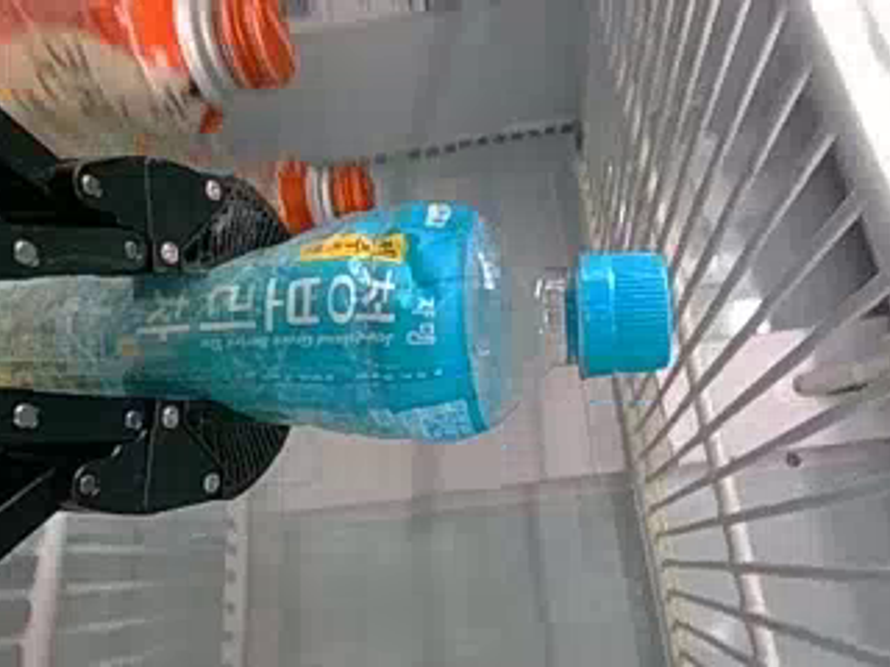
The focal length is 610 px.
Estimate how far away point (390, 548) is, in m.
0.42
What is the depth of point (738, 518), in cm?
21.0
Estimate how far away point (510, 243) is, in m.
0.50
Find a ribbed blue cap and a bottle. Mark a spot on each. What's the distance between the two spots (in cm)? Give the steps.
Ribbed blue cap: pixel (624, 301), depth ≈ 13.8 cm
Bottle: pixel (365, 329), depth ≈ 12.5 cm
Difference in the image plane ≈ 5.7 cm
Depth difference = 13.8 - 12.5 = 1.3 cm
Straight-line distance = sqrt(difference in the image plane^2 + depth difference^2) = sqrt(5.7^2 + 1.3^2) = 5.8 cm
